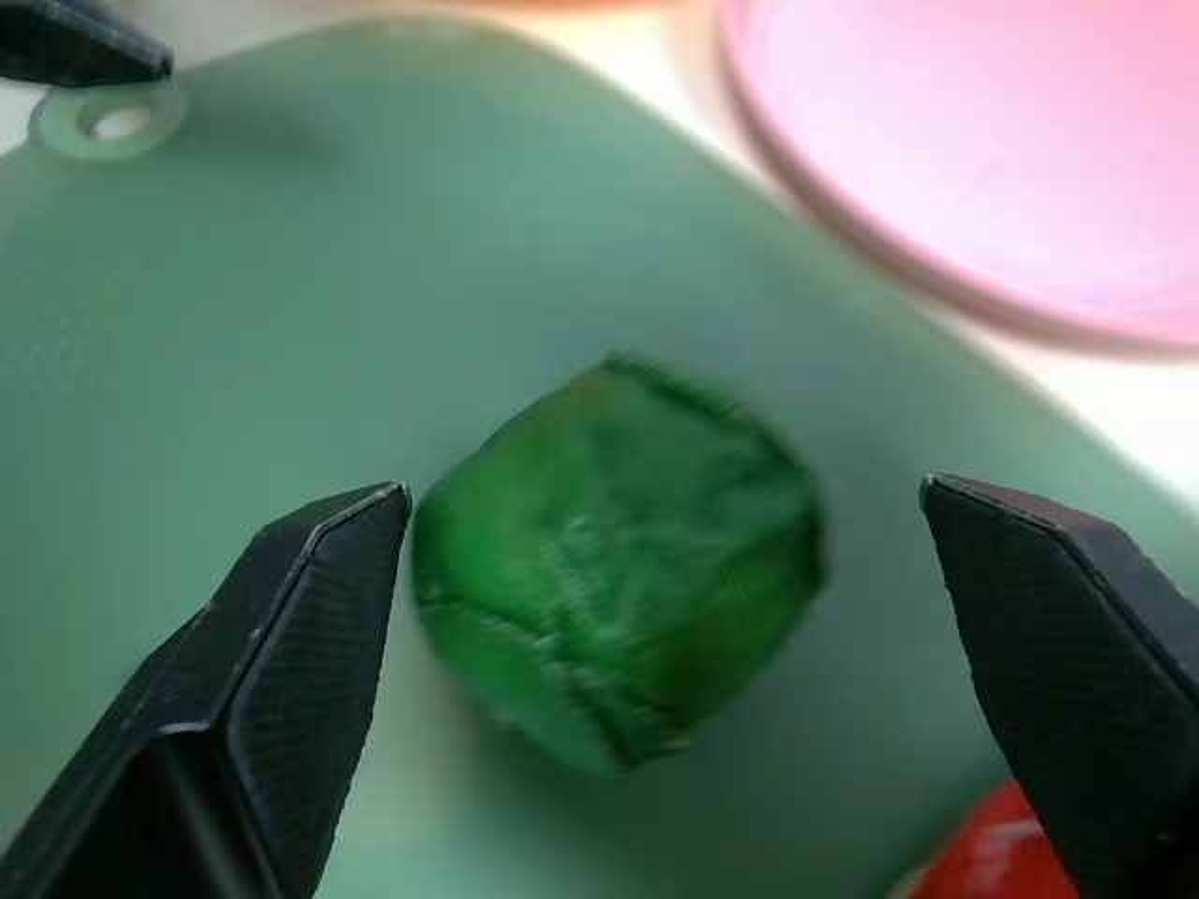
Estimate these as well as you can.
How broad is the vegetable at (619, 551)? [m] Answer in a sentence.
Side to side, the width of the vegetable at (619, 551) is about 0.054 m.
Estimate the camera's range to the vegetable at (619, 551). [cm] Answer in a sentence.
The estimated depth of the vegetable at (619, 551) from the camera is 9.1 cm.
